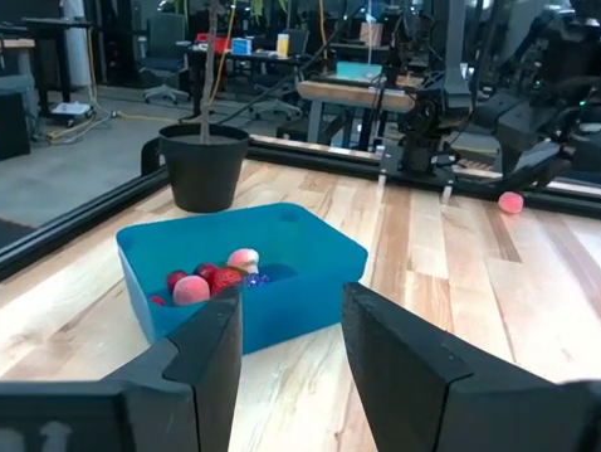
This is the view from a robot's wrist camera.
The camera is staying still. Which way should the pink ball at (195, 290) move so it's centred from side to side in the photo?
Answer: right
Which side of the frame should the black pot at (204, 165) be slid toward to align with the gripper?
Answer: right
Seen from the camera, does the black pot at (204, 165) appear farther or closer than the pink ball?
Answer: farther
In the image, does the pink ball appear up or down from the black pot at (204, 165)?
Answer: down
